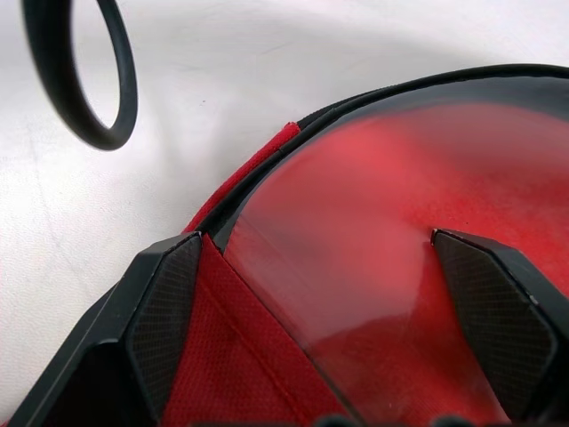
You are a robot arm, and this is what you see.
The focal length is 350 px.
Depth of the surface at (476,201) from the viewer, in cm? 11.2 cm
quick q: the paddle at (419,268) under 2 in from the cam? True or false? false
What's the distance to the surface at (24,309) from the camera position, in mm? 102 mm
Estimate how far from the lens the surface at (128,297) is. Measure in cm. 6.4 cm
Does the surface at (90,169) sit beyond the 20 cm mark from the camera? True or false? false
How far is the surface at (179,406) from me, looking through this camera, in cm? 7.9 cm
